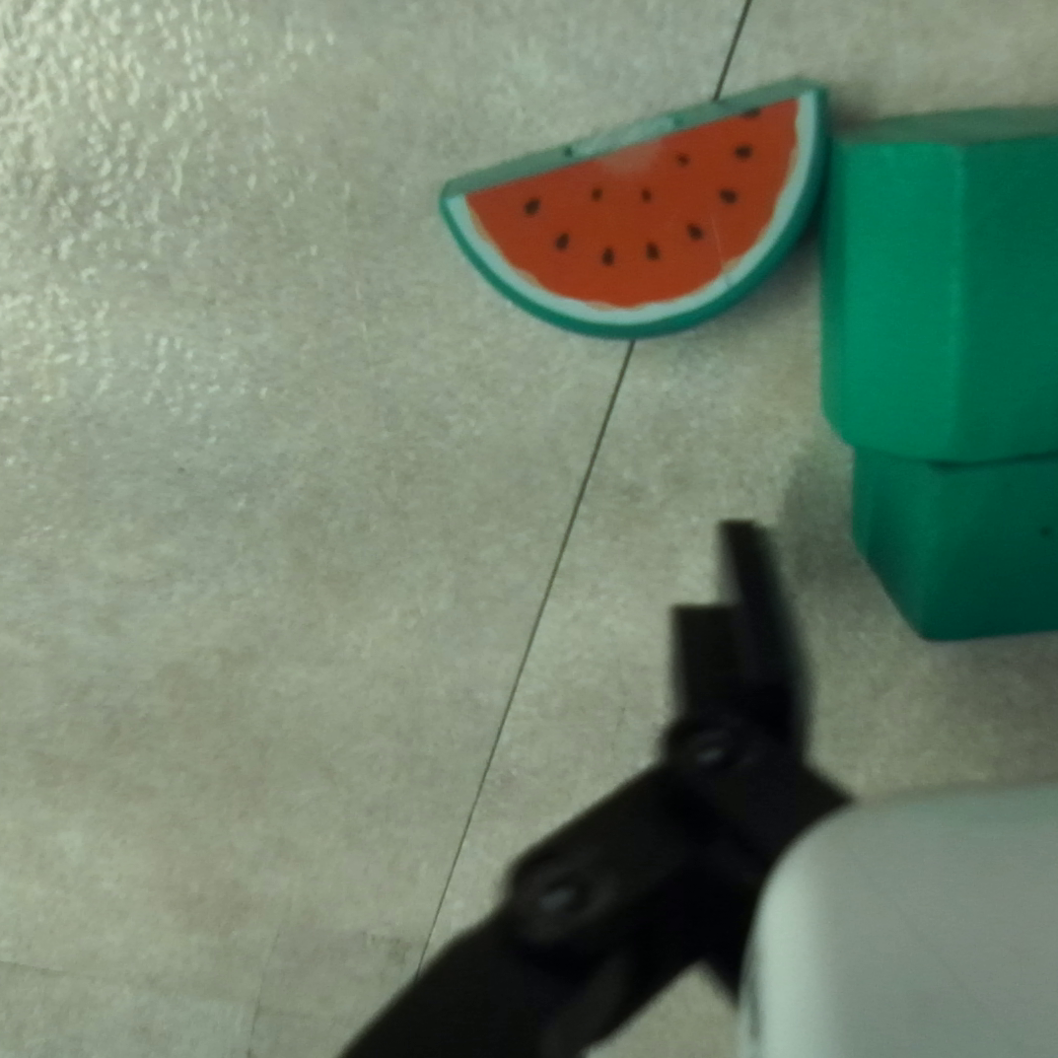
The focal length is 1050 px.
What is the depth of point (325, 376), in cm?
16.3
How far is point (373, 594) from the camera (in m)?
0.179
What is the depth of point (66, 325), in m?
0.157
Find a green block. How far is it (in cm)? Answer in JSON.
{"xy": [1053, 536], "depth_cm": 14.3}
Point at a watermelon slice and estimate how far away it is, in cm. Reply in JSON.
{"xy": [638, 221], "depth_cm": 13.8}
